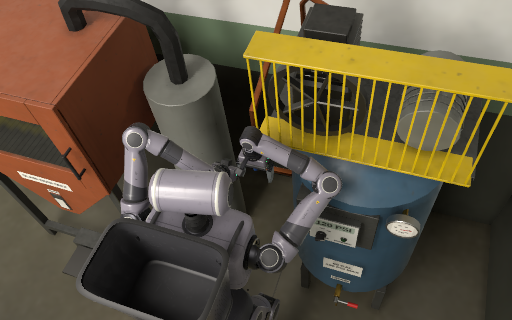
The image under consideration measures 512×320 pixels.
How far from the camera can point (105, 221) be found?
2.96 m

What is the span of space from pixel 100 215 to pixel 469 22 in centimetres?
240.5

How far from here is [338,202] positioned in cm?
158.3

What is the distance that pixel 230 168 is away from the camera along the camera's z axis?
64.13 inches

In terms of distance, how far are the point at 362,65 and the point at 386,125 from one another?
1.362ft

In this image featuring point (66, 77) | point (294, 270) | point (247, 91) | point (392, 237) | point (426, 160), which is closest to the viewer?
point (426, 160)

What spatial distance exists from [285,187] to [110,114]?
1.42 meters

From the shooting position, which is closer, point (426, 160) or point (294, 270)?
point (426, 160)

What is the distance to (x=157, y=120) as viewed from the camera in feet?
6.58

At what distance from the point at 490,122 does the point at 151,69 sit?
1555 millimetres

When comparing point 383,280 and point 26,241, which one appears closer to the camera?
point 383,280

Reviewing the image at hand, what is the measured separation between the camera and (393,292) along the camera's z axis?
251.5 cm

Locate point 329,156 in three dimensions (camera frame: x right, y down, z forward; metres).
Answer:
(0.247, -0.012, 1.524)

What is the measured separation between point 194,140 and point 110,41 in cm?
54.5

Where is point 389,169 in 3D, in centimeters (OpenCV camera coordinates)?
(43.3, 3.1, 147.0)

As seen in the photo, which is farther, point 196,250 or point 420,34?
point 420,34

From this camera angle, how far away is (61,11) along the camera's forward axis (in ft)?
5.62

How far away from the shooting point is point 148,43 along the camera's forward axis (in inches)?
79.57

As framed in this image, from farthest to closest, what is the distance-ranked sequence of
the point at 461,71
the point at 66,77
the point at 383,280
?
the point at 383,280, the point at 66,77, the point at 461,71

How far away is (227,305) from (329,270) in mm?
762

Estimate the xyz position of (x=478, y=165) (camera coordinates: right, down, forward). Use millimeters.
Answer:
(1144, 28, 2329)

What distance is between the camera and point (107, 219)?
2.97 m

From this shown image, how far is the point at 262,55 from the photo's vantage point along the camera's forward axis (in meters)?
1.28
